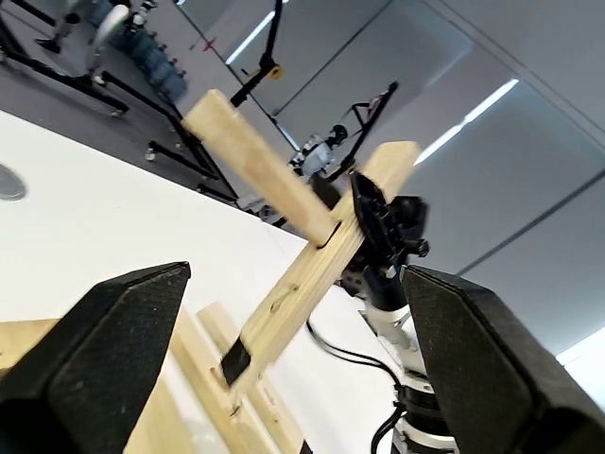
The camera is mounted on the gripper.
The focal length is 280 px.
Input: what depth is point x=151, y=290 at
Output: 7 centimeters
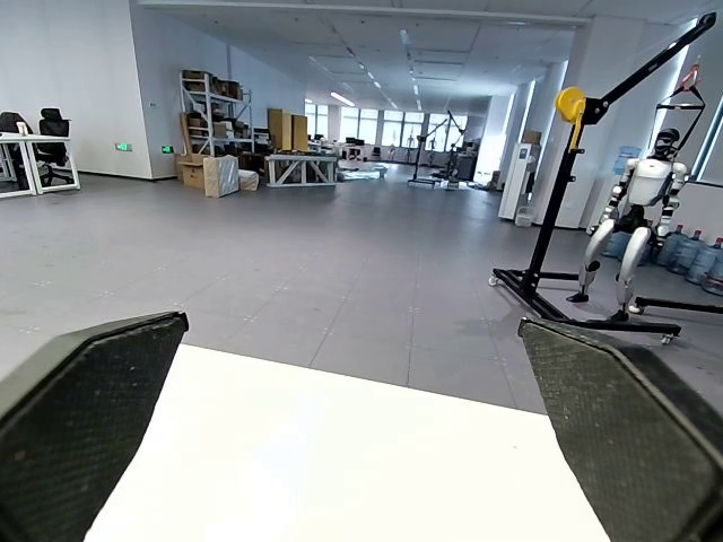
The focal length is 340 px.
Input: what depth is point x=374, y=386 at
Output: 48 centimeters
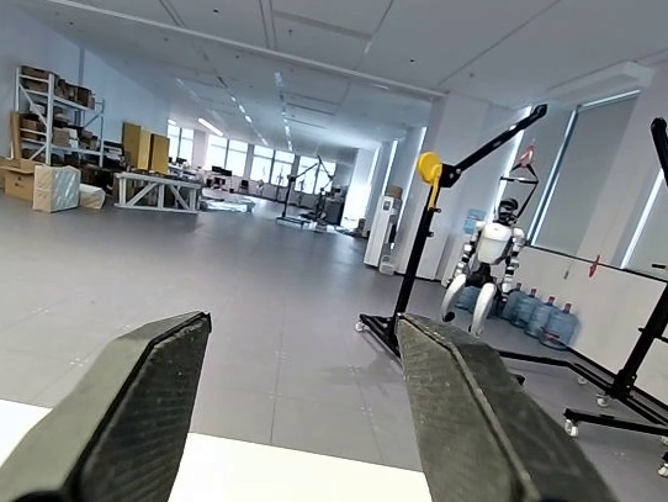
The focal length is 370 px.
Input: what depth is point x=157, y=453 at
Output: 6 centimeters
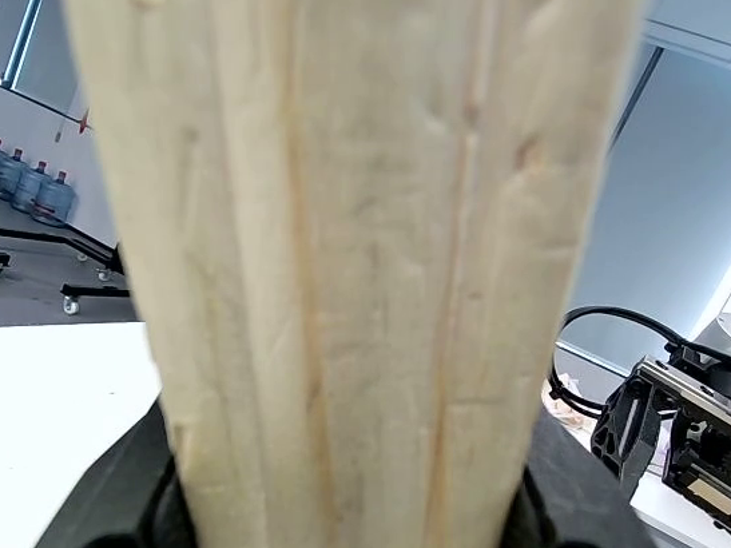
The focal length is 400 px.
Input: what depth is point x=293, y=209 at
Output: 4 centimeters
